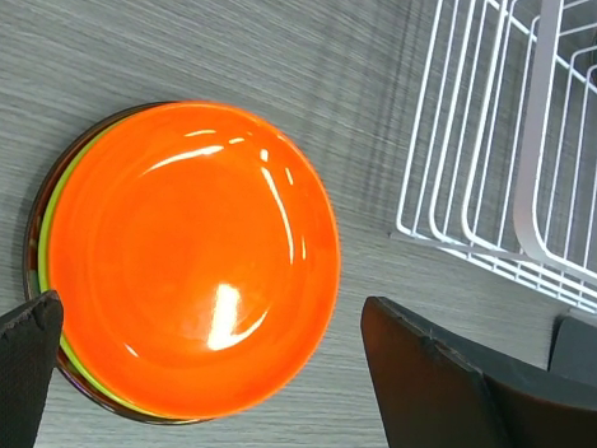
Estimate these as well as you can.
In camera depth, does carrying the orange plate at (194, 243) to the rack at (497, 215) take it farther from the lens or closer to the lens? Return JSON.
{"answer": "farther"}
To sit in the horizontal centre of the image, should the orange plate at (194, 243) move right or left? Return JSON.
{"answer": "right"}
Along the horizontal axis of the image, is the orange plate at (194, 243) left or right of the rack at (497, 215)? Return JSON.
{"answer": "left"}
